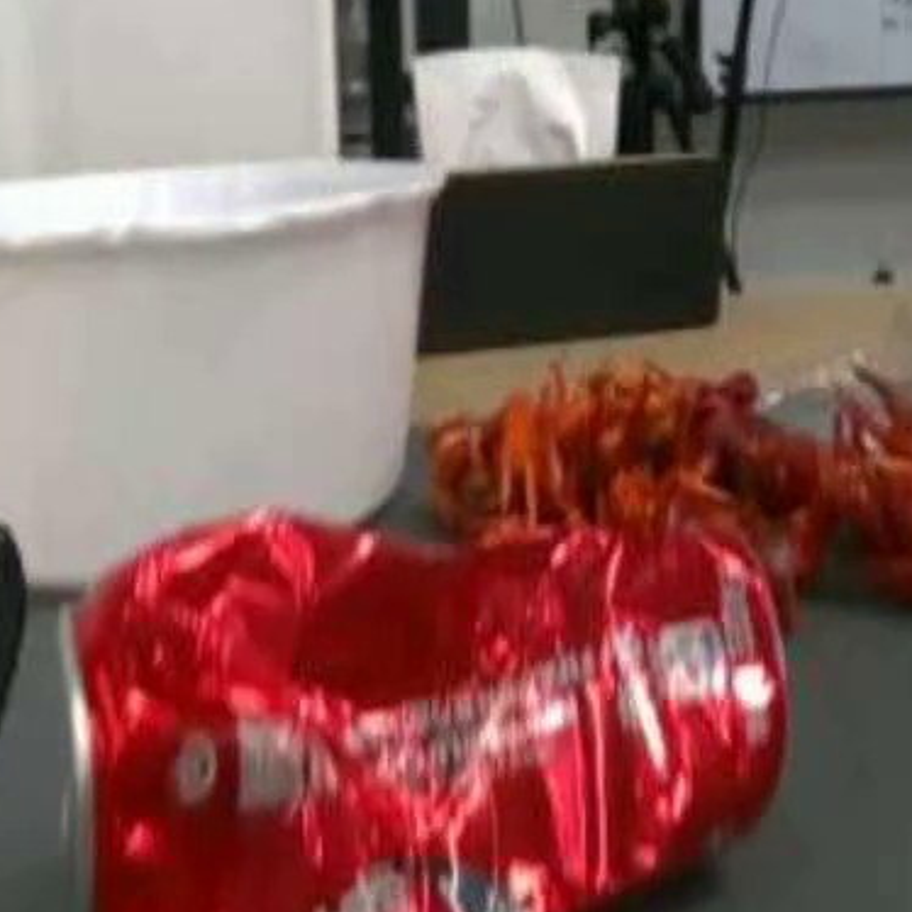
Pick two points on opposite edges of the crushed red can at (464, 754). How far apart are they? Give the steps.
Actual size: about 12.6 cm
Opposite edges: (78, 769), (783, 742)
Apparent size = sqrt((783 - 78)^2 + (769 - 742)^2) = 706 px
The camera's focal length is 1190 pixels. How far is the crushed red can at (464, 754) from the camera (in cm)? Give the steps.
Distance = focal length * actual size / apparent size = 1190 * 12.6 / 706 = 21.2 cm
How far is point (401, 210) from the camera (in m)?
0.398
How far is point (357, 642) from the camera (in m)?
0.219
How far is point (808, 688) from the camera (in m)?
0.300
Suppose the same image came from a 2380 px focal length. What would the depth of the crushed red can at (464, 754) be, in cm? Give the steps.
Distance = focal length * actual size / apparent size = 2380 * 12.6 / 706 = 42.5 cm
